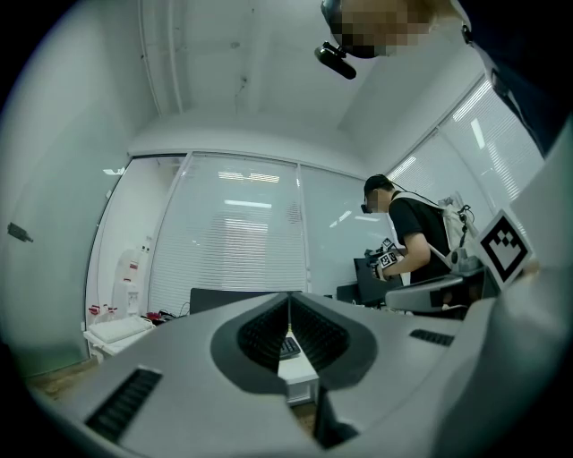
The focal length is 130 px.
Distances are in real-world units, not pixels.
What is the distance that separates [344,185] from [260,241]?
120.0 centimetres

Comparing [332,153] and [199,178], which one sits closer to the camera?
[199,178]

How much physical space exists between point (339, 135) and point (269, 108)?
1.252m

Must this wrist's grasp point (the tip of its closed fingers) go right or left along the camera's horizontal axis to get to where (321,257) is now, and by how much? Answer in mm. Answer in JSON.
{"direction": "right", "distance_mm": 290}

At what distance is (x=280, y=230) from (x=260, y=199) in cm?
34.4

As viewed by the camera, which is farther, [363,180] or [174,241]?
[363,180]

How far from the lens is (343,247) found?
1.189 meters

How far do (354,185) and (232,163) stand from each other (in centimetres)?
146.3

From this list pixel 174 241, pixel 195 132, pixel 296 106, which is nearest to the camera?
pixel 174 241

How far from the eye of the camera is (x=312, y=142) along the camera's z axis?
1661 mm

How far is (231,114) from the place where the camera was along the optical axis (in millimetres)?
1548

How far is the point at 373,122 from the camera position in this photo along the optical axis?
1.392 metres

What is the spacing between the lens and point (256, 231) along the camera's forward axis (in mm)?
1060

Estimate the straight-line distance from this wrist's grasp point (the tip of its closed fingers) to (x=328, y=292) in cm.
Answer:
104.8

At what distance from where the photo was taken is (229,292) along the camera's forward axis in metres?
0.809

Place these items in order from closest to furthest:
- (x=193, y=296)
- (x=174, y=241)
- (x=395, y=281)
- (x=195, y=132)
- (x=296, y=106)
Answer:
(x=193, y=296) → (x=174, y=241) → (x=395, y=281) → (x=195, y=132) → (x=296, y=106)

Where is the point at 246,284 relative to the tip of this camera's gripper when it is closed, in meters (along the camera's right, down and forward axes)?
(-0.288, 0.343, 0.775)

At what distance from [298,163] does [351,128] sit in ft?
4.555

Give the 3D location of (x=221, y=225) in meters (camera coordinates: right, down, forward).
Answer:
(-0.512, -0.022, 1.001)

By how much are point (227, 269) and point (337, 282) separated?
0.877 meters

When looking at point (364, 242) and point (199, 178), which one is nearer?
point (199, 178)

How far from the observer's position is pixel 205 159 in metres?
1.210

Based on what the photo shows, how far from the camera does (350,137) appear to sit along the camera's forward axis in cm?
197.8

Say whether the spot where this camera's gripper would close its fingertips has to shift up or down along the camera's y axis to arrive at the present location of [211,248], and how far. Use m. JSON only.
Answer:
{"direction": "down", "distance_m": 0.092}

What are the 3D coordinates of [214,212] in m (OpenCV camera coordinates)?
(-0.593, -0.134, 1.027)

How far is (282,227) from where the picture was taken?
3.705 feet

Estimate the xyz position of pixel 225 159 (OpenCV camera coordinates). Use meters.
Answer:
(-0.653, -0.737, 1.271)
